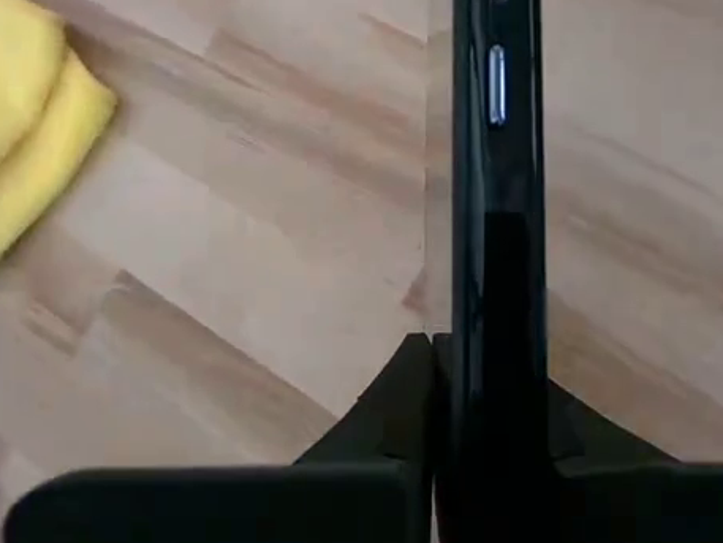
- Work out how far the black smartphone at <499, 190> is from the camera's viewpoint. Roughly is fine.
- 6 centimetres
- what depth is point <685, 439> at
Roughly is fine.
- 16 centimetres
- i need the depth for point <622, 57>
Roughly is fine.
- 17 centimetres
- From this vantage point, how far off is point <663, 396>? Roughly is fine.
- 16 centimetres
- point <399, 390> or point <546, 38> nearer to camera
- point <399, 390>
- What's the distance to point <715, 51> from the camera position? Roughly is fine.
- 16 centimetres
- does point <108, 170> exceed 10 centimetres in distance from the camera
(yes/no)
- yes
